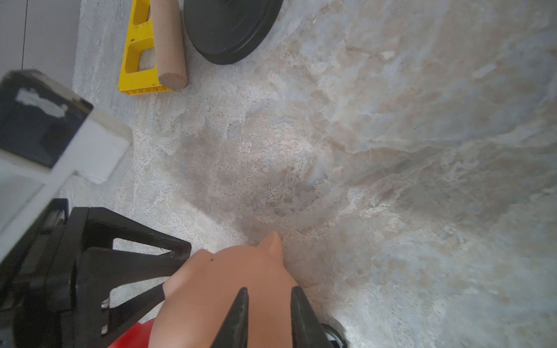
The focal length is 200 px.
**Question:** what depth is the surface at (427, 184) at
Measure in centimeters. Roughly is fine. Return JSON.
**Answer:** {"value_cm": 13}

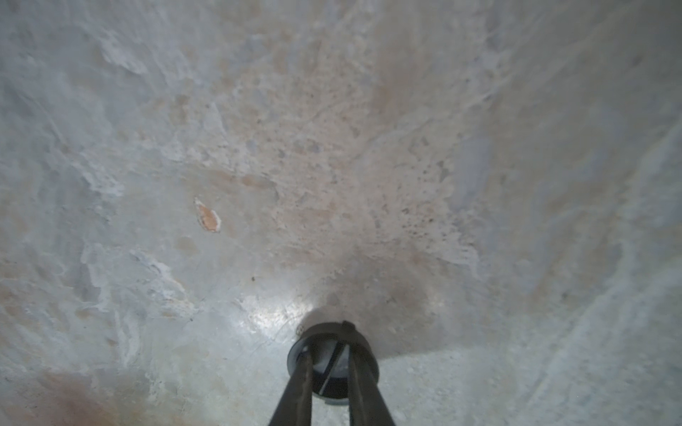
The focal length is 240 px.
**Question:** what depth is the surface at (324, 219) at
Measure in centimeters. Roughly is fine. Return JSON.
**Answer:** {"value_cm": 9}

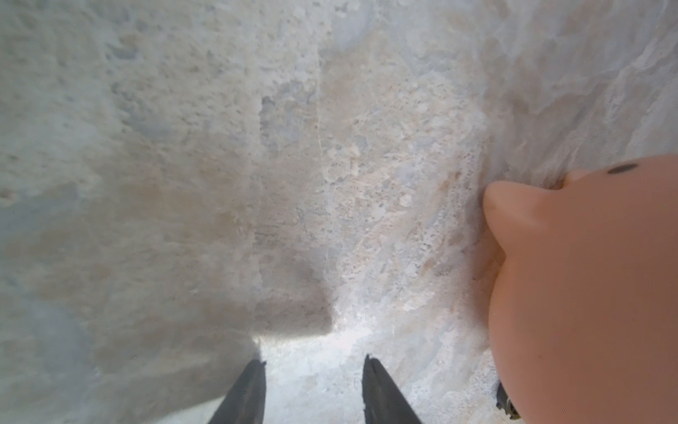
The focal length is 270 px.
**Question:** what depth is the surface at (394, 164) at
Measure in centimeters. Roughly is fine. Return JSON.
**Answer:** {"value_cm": 10}

